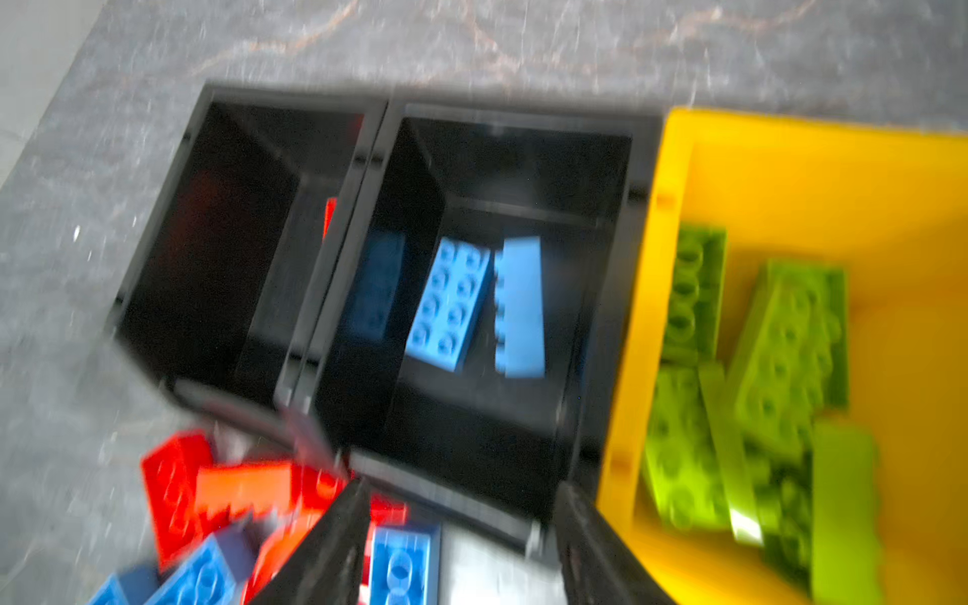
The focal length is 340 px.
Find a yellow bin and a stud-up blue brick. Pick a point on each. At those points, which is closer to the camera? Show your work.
Yellow bin: at (855, 196), depth ~ 12.9 cm
Stud-up blue brick: at (438, 341), depth ~ 18.4 cm
Depths: 12.9 < 18.4
Closer: yellow bin
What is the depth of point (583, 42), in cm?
23.5
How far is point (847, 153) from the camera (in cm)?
11.6
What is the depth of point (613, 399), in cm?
11.5
